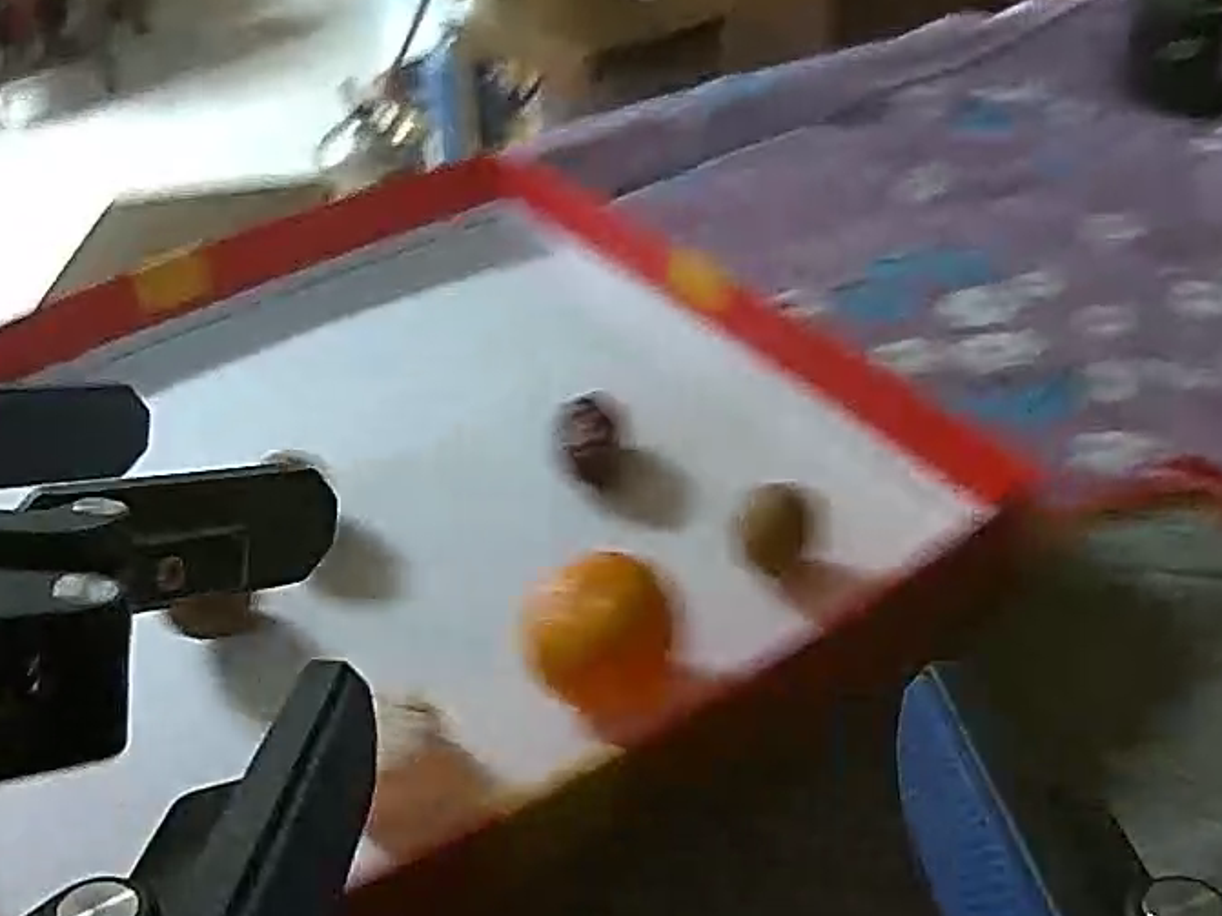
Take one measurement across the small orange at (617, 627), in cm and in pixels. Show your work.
Real span: about 3.1 cm
Endpoints: (533, 669), (670, 601)
Span in pixels = sqrt((670 - 533)^2 + (669 - 601)^2) = 153 px
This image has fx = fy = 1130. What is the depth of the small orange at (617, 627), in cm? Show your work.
Depth = focal length * real span / span in pixels = 1130 * 3.1 / 153 = 22.9 cm
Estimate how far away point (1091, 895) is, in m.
0.074
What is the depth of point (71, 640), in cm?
9.7
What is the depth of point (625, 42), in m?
1.441
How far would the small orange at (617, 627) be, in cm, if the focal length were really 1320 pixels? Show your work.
Depth = focal length * real span / span in pixels = 1320 * 3.1 / 153 = 26.7 cm
